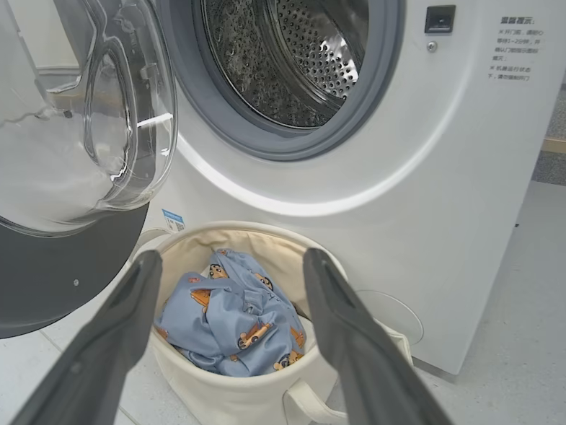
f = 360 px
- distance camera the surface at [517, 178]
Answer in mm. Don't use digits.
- Three hundred forty-seven millimetres
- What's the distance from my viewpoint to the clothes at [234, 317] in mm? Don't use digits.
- Three hundred ninety-four millimetres
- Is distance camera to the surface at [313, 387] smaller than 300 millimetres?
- Nope
